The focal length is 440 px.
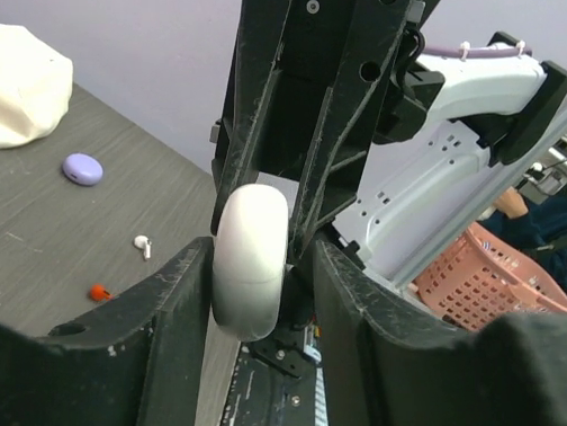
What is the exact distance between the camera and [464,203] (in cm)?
81.7

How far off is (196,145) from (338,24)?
657mm

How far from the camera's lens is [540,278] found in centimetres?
102.3

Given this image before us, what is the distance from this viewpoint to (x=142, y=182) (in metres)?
0.64

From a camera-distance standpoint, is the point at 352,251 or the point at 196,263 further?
the point at 352,251

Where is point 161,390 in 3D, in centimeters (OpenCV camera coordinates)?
(-2.1, 3.0, 7.6)

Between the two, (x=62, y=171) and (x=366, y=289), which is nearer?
(x=366, y=289)

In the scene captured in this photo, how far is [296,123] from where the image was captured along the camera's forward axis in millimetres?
214

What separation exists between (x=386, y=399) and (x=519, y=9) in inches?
30.50

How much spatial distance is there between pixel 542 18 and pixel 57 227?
74.3 centimetres

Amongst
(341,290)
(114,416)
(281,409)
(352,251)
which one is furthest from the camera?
(352,251)

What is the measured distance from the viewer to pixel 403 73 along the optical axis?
30.7cm

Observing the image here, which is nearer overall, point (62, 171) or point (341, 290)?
point (341, 290)

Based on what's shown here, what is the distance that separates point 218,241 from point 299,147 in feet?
0.35

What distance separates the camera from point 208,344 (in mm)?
487

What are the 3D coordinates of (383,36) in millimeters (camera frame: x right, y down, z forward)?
(40, -71, 175)

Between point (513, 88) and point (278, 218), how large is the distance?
0.40 meters

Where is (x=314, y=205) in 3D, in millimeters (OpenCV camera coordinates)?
(11, -3, 156)

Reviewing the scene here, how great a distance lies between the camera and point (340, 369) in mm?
96

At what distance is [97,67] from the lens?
77.1 centimetres

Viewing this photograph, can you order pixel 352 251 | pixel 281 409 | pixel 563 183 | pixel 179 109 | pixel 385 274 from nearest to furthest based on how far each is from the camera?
pixel 281 409
pixel 352 251
pixel 179 109
pixel 385 274
pixel 563 183

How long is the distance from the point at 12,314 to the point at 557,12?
2.664 ft

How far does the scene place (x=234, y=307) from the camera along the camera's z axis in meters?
0.12
